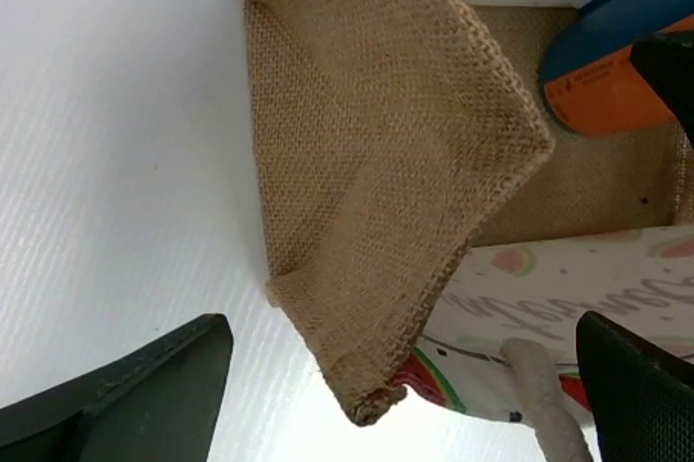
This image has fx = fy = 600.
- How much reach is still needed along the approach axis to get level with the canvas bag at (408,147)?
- 4.2 cm
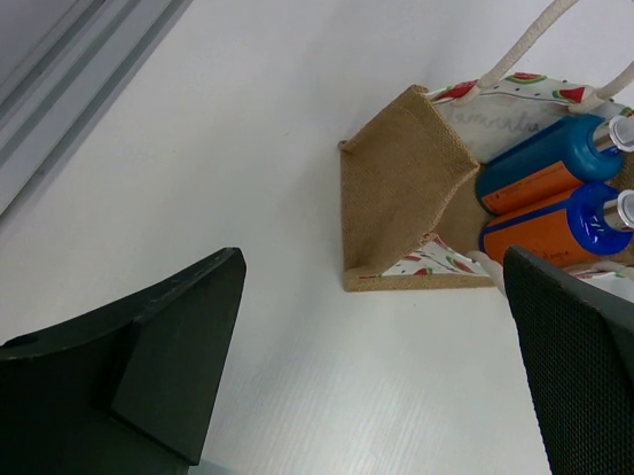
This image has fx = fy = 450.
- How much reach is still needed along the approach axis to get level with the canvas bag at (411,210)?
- 13.7 cm
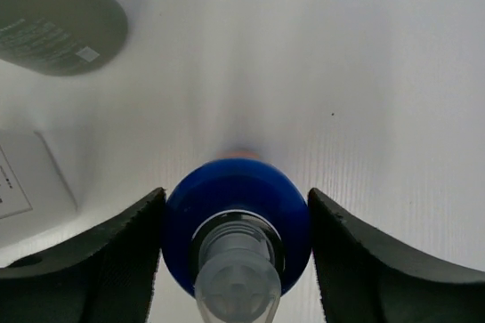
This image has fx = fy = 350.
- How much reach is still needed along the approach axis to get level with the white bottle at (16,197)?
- 2.8 cm
